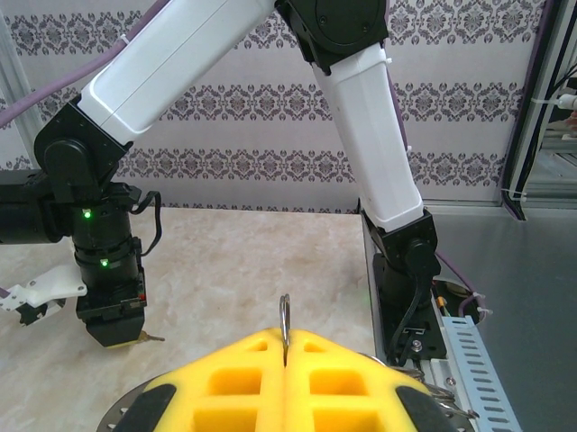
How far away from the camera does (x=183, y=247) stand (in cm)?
62.9

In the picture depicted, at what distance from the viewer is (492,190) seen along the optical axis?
72.1cm

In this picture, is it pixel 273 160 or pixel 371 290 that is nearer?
pixel 371 290

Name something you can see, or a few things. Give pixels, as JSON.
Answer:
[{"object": "keyring", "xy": [285, 326]}]

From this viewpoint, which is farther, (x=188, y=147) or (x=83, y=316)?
(x=188, y=147)

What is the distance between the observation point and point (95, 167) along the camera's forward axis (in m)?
0.310

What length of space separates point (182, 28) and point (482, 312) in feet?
1.573

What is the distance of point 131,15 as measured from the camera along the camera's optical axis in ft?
2.148

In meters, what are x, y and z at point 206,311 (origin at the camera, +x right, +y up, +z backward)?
(-0.105, -0.129, -0.491)

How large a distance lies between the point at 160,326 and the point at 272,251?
0.220 m

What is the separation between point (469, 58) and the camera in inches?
24.13

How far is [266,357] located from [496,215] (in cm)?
74.2

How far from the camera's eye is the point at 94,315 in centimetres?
37.0

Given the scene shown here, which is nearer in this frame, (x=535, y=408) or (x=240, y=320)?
(x=535, y=408)

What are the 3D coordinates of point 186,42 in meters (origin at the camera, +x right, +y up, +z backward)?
(-0.076, 0.139, -0.277)

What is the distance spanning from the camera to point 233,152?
76.4cm

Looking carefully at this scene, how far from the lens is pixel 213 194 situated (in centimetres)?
82.1

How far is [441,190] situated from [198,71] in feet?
1.979
